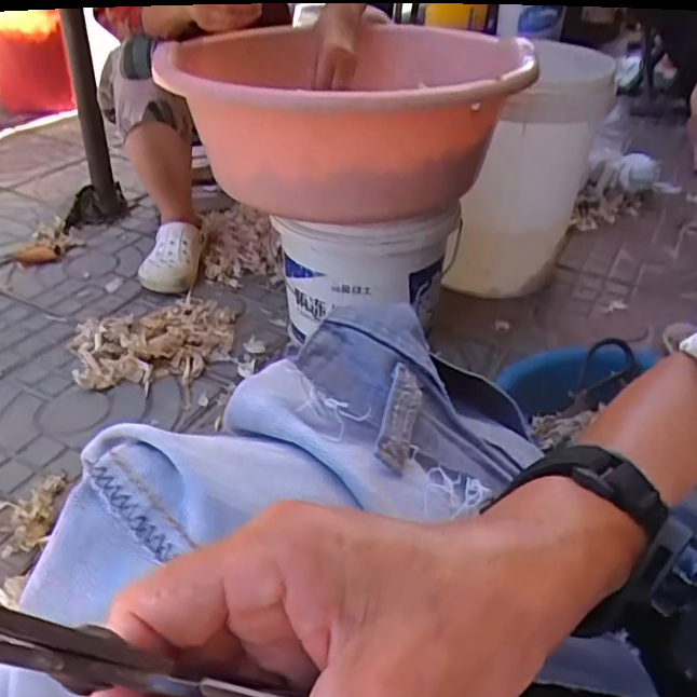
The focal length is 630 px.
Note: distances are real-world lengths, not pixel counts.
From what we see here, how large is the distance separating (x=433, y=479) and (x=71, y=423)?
70.6 cm

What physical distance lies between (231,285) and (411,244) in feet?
1.343

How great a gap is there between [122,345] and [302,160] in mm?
444

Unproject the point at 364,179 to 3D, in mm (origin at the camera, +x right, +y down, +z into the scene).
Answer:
(17, -180, 671)

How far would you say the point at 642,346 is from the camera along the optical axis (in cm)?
100.1

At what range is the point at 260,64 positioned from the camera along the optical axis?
2.699 feet

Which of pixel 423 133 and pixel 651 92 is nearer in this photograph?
pixel 423 133

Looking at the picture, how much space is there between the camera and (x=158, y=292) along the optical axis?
104.7 centimetres

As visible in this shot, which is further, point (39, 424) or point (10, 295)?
point (10, 295)

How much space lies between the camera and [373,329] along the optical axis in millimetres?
292

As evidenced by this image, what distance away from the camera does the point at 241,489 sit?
0.718ft

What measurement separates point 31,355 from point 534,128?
784 millimetres

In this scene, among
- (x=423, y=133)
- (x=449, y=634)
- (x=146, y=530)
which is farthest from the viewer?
(x=423, y=133)

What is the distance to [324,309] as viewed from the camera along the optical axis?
840 millimetres

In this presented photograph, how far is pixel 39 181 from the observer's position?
1370 millimetres

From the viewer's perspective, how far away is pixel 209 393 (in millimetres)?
885

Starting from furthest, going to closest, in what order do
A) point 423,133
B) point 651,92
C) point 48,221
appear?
1. point 651,92
2. point 48,221
3. point 423,133

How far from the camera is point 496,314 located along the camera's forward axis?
103.7 centimetres

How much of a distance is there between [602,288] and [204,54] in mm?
728

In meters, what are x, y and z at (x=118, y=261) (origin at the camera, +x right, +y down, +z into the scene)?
(-0.413, -0.156, 1.127)

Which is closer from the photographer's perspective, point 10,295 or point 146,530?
point 146,530

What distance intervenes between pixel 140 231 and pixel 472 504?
1109 mm

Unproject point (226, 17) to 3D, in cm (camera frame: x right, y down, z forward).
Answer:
(-14.7, -39.8, 75.5)
